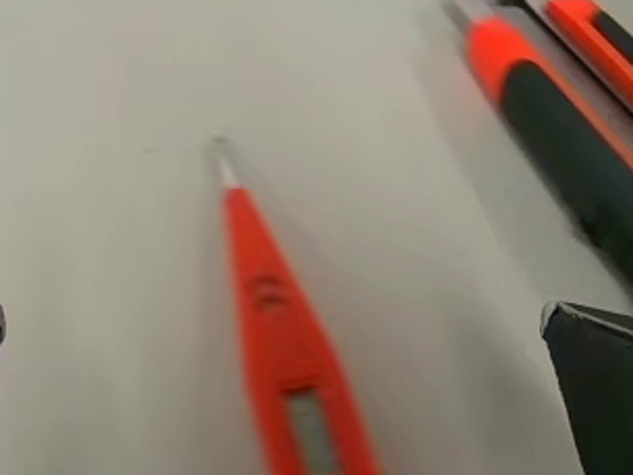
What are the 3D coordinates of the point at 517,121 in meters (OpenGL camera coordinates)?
(0.043, 0.025, -0.186)

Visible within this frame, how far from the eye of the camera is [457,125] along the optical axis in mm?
195

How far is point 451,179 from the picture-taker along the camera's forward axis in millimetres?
186

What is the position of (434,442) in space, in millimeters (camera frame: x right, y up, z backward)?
(21, -37, -147)

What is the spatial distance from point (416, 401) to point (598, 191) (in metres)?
0.056

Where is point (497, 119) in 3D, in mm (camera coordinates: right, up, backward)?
(41, 27, -196)

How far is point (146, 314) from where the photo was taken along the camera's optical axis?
6.42 inches

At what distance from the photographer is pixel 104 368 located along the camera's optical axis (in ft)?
0.512

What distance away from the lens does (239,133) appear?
0.191 meters

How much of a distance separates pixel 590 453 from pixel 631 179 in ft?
0.275

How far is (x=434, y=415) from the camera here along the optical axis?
0.493 feet

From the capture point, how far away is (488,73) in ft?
0.634

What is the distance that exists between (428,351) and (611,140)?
2.27 inches

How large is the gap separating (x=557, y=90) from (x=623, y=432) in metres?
0.107

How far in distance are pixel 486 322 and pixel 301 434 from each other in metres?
0.048

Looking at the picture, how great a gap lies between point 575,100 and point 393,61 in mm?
46

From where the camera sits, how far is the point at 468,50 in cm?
20.8

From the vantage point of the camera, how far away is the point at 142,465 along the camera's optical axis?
0.475ft
